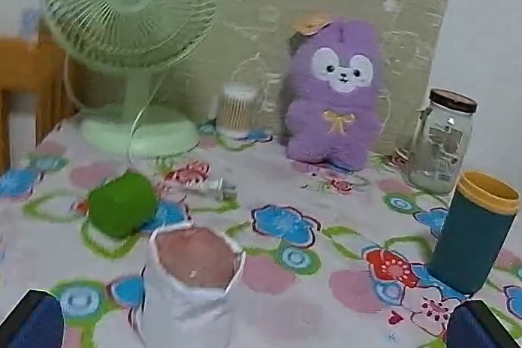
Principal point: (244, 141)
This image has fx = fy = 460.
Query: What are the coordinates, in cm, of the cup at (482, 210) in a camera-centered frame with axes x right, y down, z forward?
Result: (20.9, 4.2, 37.9)
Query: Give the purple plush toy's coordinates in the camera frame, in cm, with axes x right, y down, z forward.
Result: (11.3, -5.7, 63.4)
